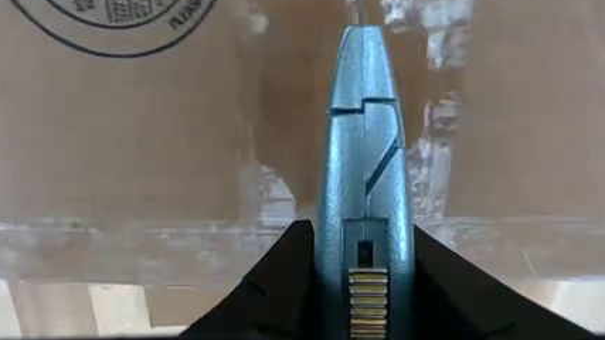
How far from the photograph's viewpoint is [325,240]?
0.08 meters

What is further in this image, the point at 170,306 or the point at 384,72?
the point at 170,306

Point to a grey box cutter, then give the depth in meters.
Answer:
(359, 180), 0.080 meters

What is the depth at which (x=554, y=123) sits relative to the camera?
0.12 m

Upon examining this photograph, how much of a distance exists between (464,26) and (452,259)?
2.30 inches

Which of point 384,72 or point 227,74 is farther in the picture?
point 227,74

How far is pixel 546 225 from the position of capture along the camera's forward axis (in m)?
0.13

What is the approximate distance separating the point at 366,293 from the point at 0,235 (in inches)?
4.20

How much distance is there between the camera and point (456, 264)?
0.08 metres

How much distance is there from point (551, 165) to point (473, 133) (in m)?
0.03

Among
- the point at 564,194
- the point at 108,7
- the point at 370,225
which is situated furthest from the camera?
the point at 564,194

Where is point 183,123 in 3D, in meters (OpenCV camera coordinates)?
(-0.029, -0.011, 0.114)

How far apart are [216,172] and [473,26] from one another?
74 mm

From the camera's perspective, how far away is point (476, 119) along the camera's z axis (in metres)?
0.12

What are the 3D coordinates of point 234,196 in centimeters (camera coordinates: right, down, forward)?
(-1.8, 0.7, 12.3)

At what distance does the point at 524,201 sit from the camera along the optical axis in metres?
0.13

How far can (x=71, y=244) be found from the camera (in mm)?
128

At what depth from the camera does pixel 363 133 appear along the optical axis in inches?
3.22
